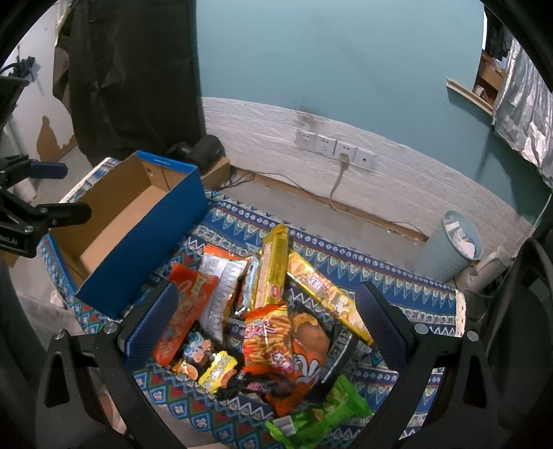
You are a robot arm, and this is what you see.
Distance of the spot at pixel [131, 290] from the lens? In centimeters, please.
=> 30.2 cm
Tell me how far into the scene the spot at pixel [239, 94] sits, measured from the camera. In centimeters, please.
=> 80.8 cm
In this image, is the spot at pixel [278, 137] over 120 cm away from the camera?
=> No
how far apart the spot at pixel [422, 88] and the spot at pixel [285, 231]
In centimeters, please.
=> 67.6 cm
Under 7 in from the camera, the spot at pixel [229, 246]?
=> No
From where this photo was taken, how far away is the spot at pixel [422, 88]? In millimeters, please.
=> 457 mm
